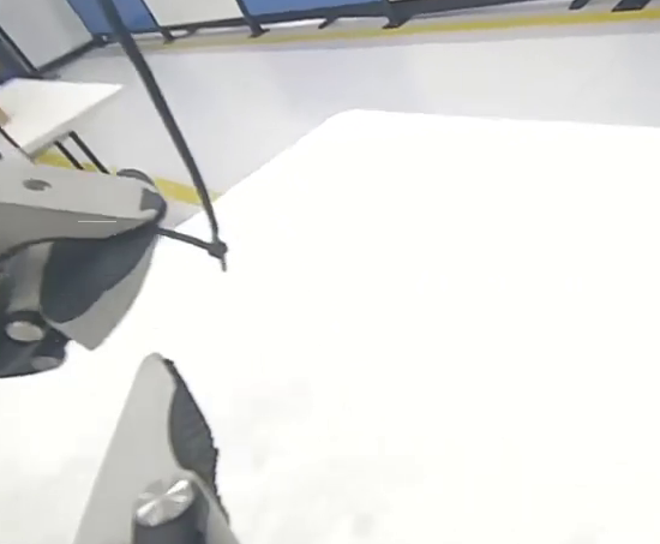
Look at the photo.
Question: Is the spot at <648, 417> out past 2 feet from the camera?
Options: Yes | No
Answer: No

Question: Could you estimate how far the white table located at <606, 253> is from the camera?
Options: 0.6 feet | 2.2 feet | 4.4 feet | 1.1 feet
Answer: 1.1 feet

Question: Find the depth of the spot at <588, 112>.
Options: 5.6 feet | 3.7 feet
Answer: 5.6 feet

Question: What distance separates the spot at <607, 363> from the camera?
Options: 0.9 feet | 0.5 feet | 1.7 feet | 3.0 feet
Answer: 0.9 feet

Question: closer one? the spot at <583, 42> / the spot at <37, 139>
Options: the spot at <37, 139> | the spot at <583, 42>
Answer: the spot at <37, 139>

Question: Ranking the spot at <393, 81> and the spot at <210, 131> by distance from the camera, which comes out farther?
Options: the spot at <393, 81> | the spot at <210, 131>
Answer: the spot at <210, 131>

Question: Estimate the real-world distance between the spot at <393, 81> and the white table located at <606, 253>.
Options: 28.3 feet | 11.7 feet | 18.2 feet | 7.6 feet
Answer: 7.6 feet

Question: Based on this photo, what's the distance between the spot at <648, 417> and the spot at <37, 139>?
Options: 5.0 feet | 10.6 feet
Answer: 5.0 feet

